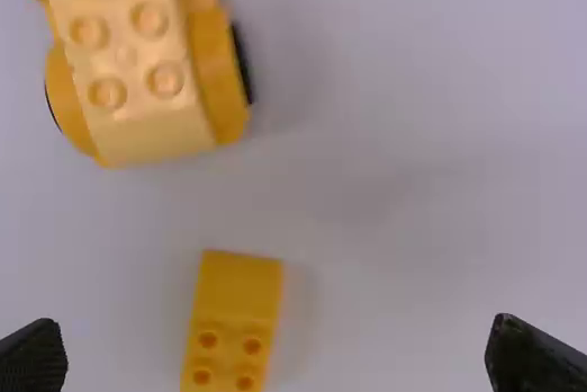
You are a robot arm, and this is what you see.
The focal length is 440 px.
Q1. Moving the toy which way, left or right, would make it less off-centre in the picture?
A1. Right.

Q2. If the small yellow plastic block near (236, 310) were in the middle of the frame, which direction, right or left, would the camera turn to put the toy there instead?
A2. Left.

